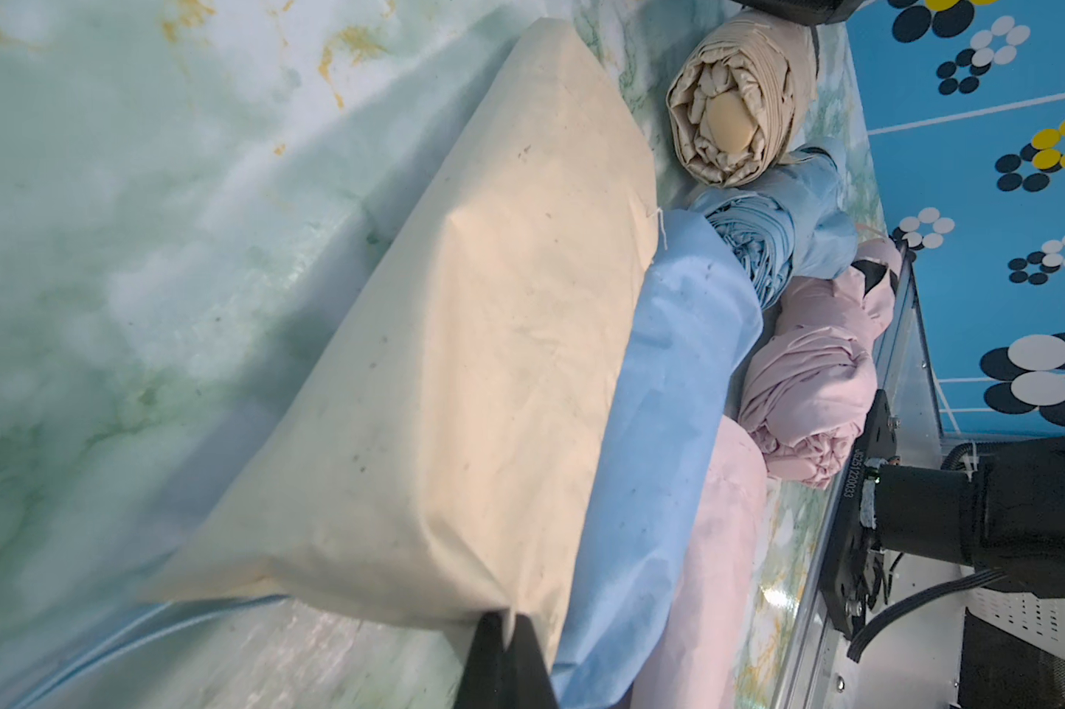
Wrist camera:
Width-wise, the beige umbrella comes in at 5.8 centimetres.
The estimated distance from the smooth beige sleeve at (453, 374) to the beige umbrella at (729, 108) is 18.5 centimetres.
